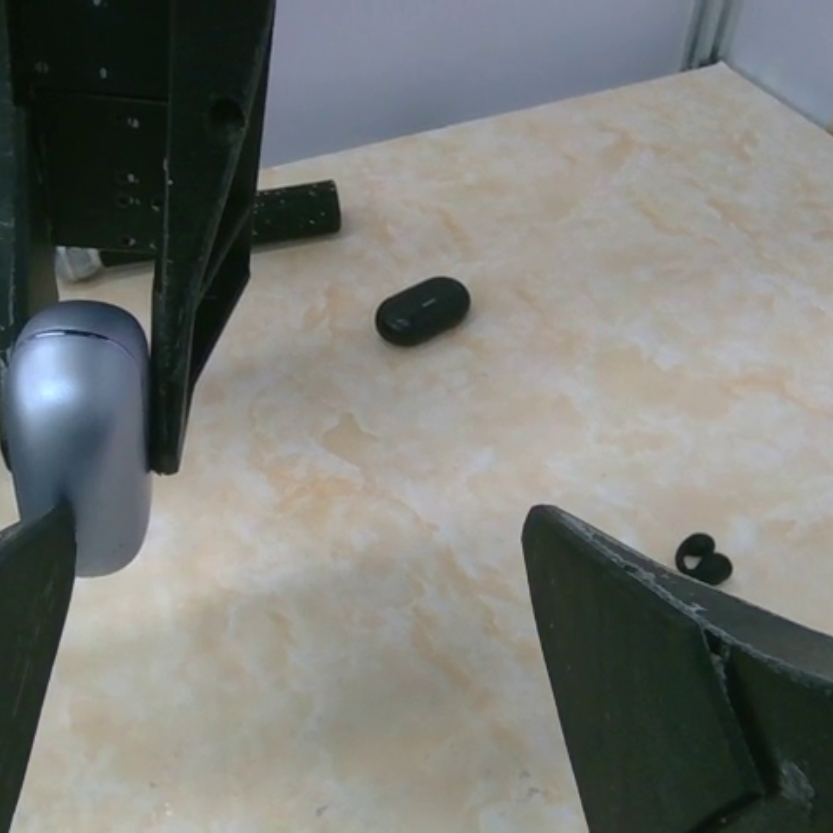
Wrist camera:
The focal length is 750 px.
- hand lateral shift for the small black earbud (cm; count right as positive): 19.3
